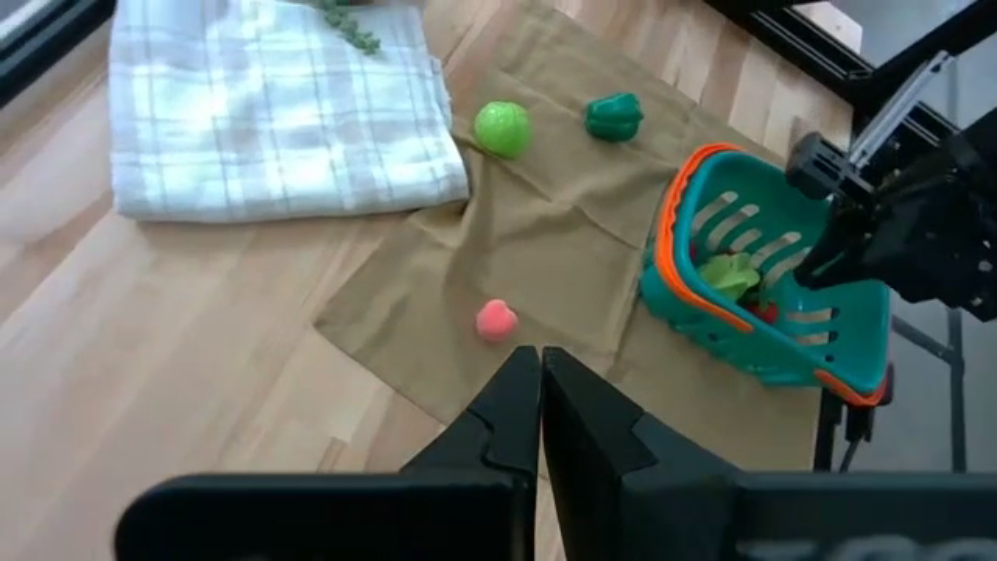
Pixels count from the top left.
Would the green ball make it through a 10 centimeters-wide passage? -> yes
